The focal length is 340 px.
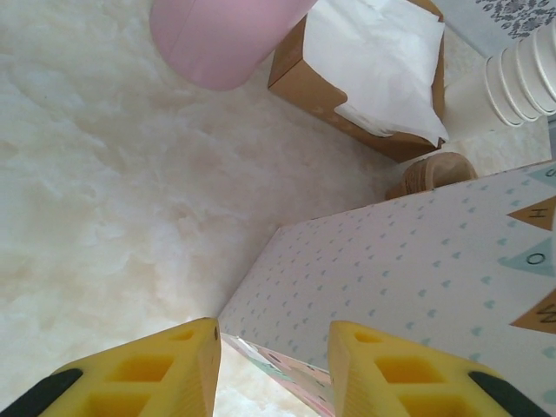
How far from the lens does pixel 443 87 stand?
421mm

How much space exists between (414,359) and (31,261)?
0.24 metres

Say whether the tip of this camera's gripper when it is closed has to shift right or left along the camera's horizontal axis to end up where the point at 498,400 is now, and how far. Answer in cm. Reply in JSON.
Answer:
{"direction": "right", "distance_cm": 3.6}

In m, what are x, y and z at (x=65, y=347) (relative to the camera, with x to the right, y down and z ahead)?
(-0.136, 0.089, 0.222)

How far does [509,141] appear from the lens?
626mm

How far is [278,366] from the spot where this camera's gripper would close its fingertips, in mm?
135

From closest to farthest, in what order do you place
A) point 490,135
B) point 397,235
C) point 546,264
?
point 546,264, point 397,235, point 490,135

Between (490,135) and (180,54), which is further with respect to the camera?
(490,135)

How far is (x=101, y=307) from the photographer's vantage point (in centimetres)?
23.6

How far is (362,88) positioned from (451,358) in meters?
0.34

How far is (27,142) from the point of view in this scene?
23.2 cm

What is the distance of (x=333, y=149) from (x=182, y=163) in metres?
0.17

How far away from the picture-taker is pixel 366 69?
366 mm

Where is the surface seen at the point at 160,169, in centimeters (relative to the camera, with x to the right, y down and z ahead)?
(-9.1, -3.4, 27.7)

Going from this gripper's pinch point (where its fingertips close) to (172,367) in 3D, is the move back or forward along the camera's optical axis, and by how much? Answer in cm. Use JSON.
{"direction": "back", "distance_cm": 2.8}

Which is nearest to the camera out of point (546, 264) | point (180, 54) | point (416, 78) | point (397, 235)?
point (546, 264)

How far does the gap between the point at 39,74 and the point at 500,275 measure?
0.30 meters

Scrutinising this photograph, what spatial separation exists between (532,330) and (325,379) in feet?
0.30

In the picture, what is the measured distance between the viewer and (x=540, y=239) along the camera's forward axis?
118 millimetres

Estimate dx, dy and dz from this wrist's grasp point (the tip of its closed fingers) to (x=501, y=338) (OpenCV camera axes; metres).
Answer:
(0.070, 0.005, 0.010)

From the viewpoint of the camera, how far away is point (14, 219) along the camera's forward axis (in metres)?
0.22

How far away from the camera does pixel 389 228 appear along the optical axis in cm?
19.0

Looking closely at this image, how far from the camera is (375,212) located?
0.21 meters

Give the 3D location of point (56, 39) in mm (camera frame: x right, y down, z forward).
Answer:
(-162, -129, 253)

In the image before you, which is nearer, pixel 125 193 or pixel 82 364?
pixel 82 364

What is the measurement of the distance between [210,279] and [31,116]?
0.17 m

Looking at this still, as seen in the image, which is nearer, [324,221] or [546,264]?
[546,264]
